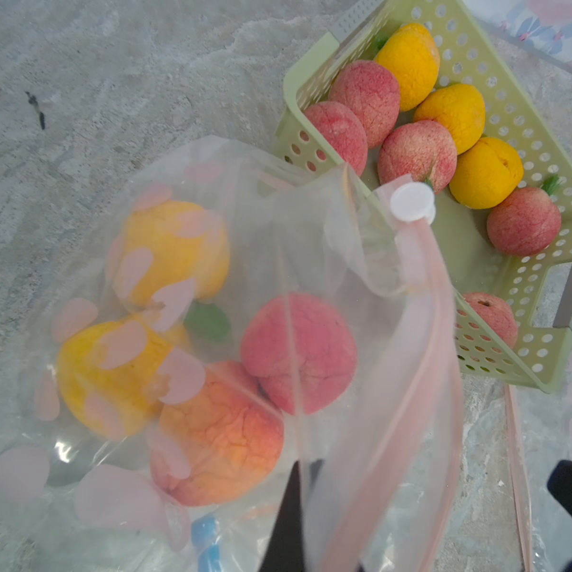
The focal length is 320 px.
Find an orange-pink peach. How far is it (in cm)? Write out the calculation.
Location: (418, 151)
Opposite edges: (381, 147), (456, 160)
Size in the image = √((456 - 381)² + (160 - 147)²) = 76 px
Physical size ≈ 6.4 cm
Distance = focal length × physical size / size in the image = 320 × 6.4 / 76 = 26.9 cm
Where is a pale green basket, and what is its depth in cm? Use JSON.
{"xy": [482, 270], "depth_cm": 35.9}
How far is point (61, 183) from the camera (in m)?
0.202
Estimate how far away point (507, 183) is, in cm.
31.3
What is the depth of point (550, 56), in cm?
52.4
